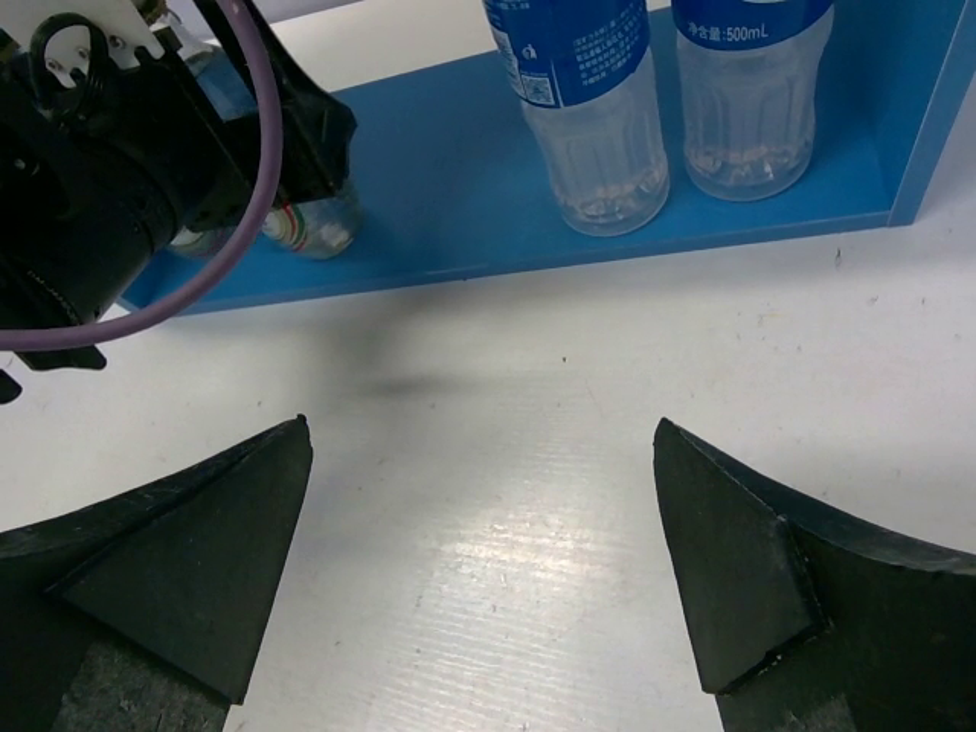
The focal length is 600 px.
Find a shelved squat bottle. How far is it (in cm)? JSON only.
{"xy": [751, 54], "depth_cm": 24.0}
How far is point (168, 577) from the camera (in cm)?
8.9
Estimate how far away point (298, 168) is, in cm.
30.2
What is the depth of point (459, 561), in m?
0.292
